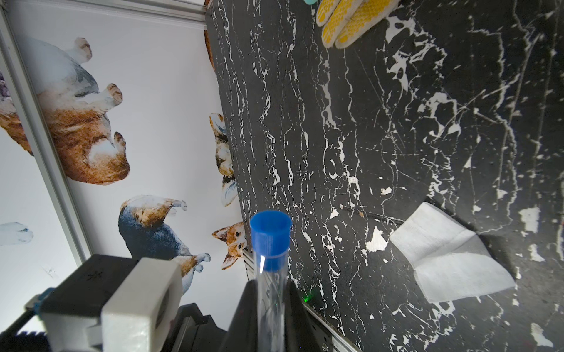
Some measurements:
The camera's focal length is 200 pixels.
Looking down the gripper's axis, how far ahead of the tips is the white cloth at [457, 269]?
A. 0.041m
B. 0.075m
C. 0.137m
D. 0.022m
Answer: B
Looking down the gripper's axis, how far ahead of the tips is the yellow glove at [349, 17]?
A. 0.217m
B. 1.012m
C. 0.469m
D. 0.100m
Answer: A
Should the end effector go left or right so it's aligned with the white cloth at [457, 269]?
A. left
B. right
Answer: B
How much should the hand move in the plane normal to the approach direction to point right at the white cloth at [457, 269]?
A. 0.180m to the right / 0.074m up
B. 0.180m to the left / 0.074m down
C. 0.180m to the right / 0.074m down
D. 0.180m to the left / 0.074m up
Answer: C
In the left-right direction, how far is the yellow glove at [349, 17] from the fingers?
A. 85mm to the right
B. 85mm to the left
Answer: A
